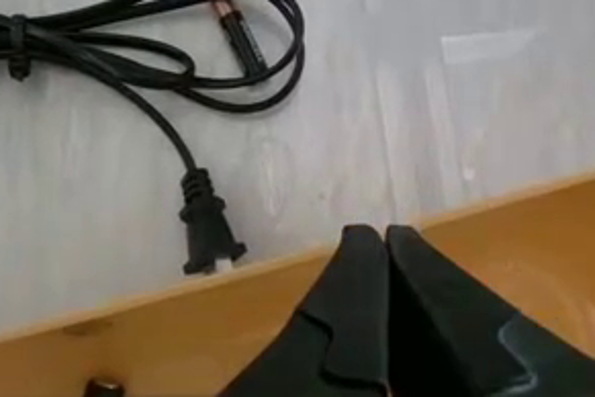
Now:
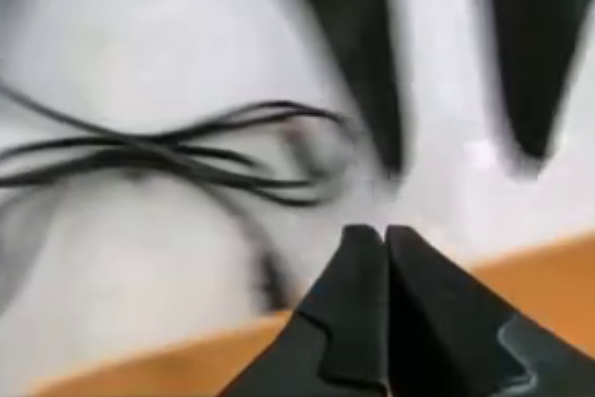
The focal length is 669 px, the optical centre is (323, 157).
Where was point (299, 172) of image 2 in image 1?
[237, 67]
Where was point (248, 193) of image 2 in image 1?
[173, 95]
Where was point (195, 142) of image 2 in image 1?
[96, 27]
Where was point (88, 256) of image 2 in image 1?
out of view
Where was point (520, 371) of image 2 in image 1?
on the gripper
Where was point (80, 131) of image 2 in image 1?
out of view
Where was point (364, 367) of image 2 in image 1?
on the gripper
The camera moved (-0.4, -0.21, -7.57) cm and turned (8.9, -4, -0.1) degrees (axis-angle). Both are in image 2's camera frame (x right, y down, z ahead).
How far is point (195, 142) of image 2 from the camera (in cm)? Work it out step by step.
In image 1: (96, 27)
Lens distortion: small
Corrected for the turn = (96, 27) rotated by (-8.9, 4, 0.1) degrees = (151, 134)
Shift in x = 151 − 195 = -44 px
Pixels from centre = 151 − 323 = -172 px
Depth = (focal length × move right − pixels from centre × move ahead) ÷ shift = (669 × (-0.4) − (-172) × (-7.57)) ÷ (-44) = (-267.6 − 1302.04) ÷ (-44) = -1569.64 ÷ (-44) = 35.7 cm
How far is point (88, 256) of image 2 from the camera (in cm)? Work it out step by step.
In image 1: out of view, so can't triangulate
Depth by eye ≈ 33.7 cm
